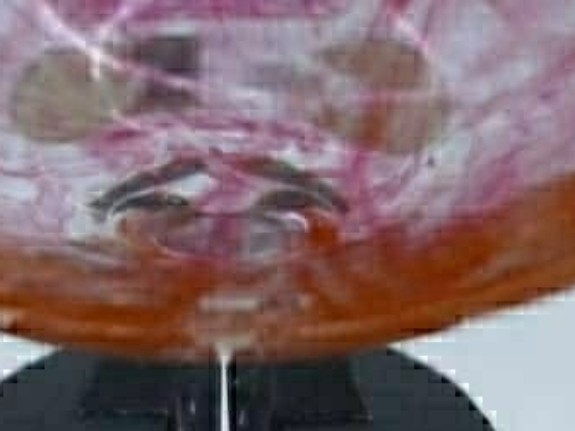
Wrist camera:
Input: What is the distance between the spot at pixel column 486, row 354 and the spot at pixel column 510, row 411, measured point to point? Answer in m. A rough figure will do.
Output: 0.05m.
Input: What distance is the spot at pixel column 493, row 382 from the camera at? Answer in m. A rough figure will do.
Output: 0.68m.
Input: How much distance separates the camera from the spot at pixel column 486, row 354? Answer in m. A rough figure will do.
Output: 0.70m.
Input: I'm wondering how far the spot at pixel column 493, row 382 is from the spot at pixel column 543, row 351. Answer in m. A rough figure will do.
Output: 0.05m.
